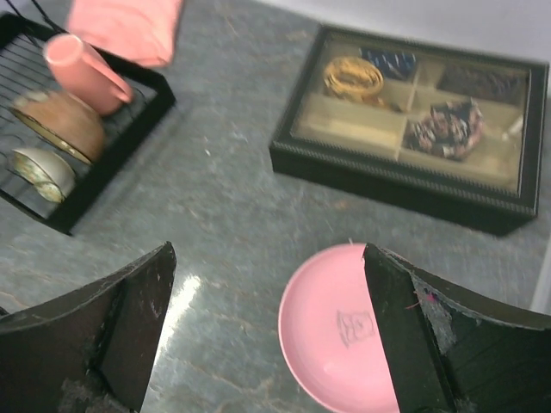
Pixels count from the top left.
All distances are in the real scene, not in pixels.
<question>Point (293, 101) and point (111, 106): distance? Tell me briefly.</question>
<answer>Around 31.4 centimetres.</answer>
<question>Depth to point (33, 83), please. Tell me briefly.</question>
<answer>I'd estimate 63.6 centimetres.</answer>
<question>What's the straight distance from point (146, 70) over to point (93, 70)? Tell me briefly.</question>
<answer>Straight line: 7.8 centimetres.</answer>
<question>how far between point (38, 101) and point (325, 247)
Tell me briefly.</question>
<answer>43.2 centimetres or so.</answer>
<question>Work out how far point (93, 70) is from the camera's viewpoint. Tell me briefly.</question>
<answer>50.5 centimetres or so.</answer>
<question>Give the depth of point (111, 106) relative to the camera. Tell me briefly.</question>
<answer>Roughly 56.4 centimetres from the viewpoint.</answer>
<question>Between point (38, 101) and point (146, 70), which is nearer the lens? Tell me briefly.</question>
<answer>Point (38, 101) sits closer.</answer>
